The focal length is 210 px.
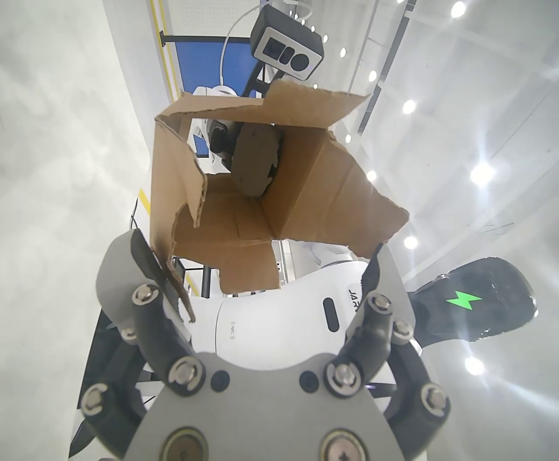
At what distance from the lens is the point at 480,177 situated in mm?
2936

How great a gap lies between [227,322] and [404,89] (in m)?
5.17

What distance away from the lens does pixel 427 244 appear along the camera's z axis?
3.84m

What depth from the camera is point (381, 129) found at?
4420mm

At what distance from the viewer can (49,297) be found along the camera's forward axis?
25.9cm

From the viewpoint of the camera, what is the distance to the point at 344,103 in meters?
0.08

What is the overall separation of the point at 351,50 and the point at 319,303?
6331 mm

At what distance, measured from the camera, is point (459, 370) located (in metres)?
3.32

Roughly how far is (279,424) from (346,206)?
0.342ft

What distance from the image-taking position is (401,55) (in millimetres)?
3657

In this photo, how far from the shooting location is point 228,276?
0.443 feet

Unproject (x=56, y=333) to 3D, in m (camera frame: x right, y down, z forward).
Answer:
(-0.291, 0.136, 0.264)

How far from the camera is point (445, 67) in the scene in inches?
118.63

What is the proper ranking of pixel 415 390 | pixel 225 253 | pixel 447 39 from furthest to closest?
pixel 447 39
pixel 225 253
pixel 415 390

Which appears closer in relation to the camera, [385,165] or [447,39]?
[447,39]

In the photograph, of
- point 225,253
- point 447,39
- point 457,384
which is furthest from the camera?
point 457,384

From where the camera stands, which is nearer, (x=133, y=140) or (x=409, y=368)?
(x=409, y=368)

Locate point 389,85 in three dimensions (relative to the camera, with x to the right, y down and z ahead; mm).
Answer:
(2468, -2996, 4026)

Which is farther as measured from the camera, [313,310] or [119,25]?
[119,25]

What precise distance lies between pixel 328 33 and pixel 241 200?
7370 millimetres

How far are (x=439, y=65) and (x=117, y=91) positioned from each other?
187.70 inches

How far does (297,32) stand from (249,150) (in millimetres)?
132

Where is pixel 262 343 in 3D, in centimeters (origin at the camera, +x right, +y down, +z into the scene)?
(-1.0, 24.0, 45.3)
